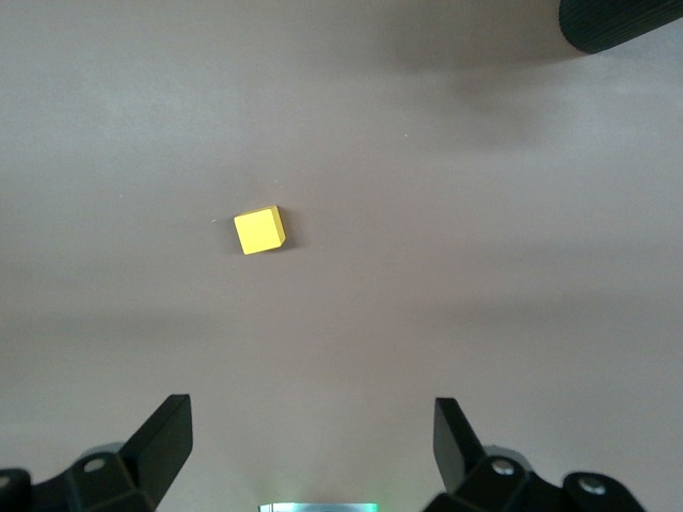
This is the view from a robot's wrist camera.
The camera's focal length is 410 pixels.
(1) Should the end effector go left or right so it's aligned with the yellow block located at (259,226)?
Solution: Left, judging by the image.
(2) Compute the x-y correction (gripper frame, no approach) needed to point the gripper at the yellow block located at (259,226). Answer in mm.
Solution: It's 93 mm left and 57 mm up.
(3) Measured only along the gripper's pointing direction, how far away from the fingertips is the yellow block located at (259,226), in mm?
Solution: Around 370 mm forward.
